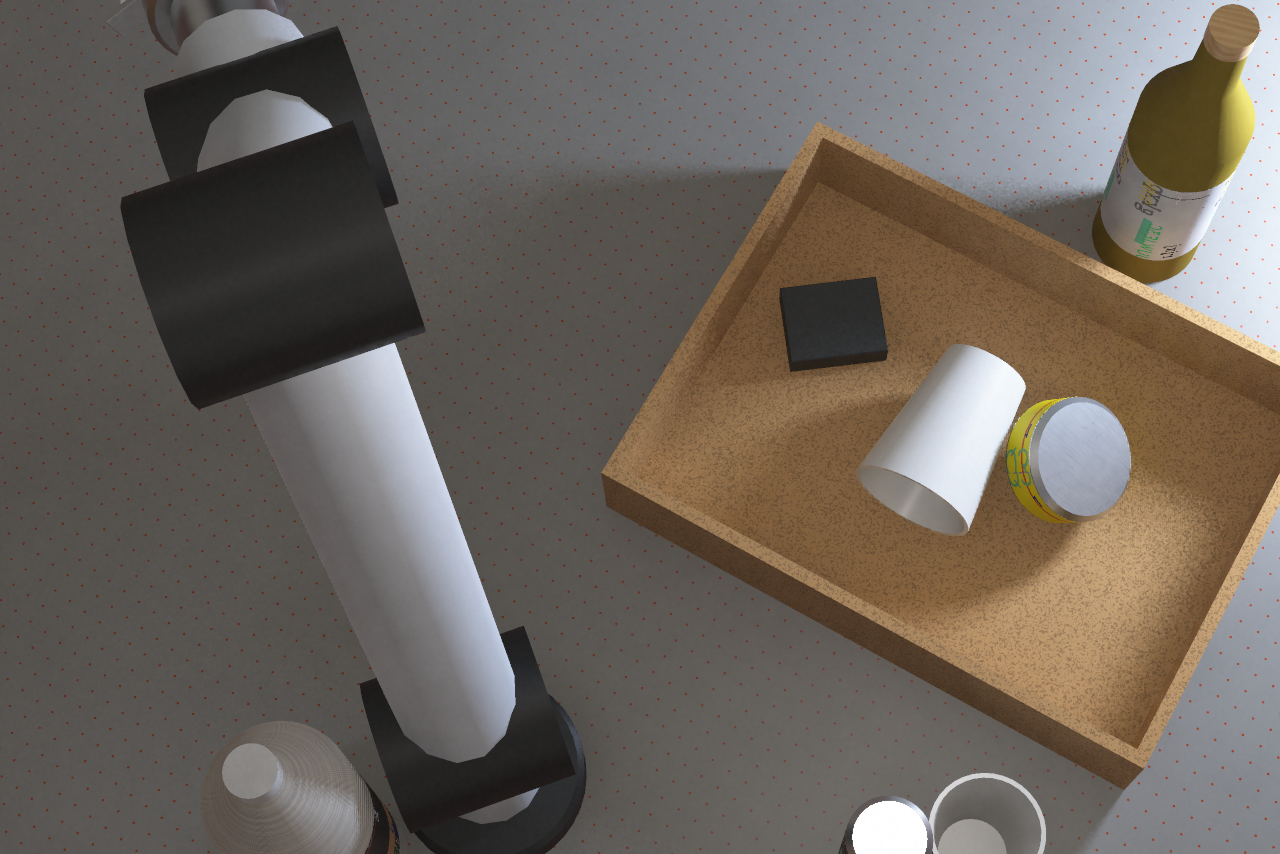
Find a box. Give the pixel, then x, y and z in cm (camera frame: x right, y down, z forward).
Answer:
(833, 324), at (13.7, -7.2, 158.7)

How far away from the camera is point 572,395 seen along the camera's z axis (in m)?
1.60

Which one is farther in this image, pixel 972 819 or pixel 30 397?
pixel 30 397

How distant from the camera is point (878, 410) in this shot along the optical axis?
1.59 m

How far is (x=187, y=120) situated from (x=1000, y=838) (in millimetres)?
724

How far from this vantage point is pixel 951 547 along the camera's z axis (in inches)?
61.06

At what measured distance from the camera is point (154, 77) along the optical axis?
5.570 feet

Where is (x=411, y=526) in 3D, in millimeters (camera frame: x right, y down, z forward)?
(-113, 49, 1111)

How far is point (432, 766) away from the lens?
1314 millimetres

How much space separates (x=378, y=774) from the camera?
1.51 m

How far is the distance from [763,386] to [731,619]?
0.17 metres

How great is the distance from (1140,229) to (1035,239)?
7.1 centimetres

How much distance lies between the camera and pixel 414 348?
5.305 feet

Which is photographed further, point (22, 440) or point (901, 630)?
point (22, 440)

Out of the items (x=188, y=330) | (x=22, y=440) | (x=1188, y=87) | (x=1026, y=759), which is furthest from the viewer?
(x=22, y=440)

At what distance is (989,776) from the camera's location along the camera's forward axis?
4.619 ft

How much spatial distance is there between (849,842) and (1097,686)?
252 millimetres

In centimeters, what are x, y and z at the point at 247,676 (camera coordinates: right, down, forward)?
(-26.9, 17.1, 154.0)

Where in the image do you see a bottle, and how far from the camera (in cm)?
[1179,155], 143.6 cm
